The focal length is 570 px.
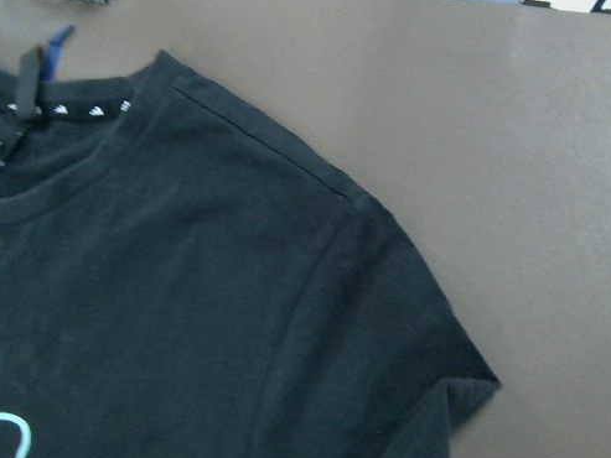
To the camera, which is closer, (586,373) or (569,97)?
(586,373)

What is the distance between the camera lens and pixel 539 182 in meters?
0.277

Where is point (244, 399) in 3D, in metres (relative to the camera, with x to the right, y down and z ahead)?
(-0.029, 0.083, 0.276)

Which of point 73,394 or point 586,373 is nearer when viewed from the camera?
point 586,373

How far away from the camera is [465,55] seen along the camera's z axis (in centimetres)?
30.9

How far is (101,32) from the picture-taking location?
0.382 metres

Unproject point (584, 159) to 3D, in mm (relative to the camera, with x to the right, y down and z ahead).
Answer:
(135, -34, 275)

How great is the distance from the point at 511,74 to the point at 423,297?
0.127 m

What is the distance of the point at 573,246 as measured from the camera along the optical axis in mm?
264

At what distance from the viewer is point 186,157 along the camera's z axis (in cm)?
33.5

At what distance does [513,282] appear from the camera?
0.874 feet

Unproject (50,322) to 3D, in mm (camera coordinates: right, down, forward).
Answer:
(-142, 52, 322)

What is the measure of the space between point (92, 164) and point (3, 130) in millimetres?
77

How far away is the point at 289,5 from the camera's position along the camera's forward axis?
348mm

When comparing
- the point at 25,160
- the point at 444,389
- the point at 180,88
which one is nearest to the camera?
the point at 444,389

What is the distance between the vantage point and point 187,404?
28.5cm

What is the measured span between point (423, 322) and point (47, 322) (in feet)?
0.678

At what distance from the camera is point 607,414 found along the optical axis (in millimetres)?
239

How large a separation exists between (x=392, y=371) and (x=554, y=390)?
72 millimetres

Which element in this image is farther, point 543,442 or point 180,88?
point 180,88

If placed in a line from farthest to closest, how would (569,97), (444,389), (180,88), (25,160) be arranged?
(25,160) > (180,88) > (569,97) > (444,389)

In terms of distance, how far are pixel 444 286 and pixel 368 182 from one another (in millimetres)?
68

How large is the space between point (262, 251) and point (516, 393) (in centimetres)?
14.4
